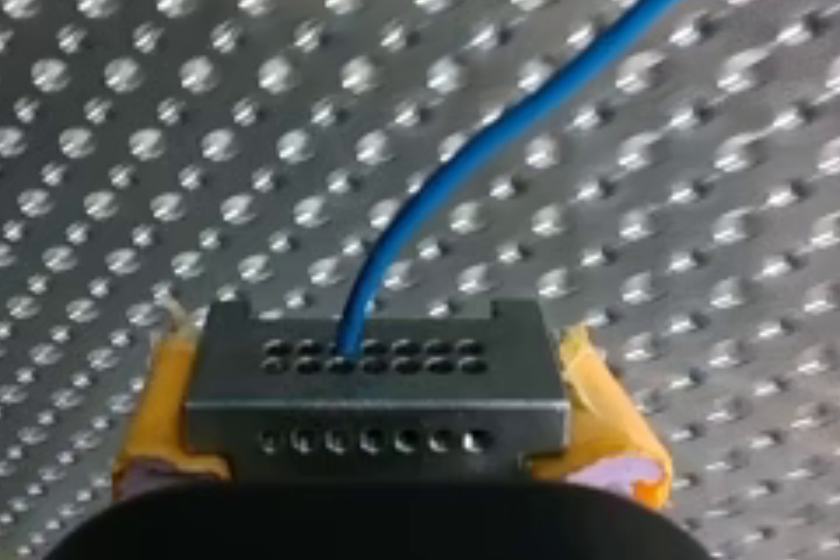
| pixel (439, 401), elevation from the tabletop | 0.12 m. |
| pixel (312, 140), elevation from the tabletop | 0.00 m. |
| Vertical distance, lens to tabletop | 0.20 m. |
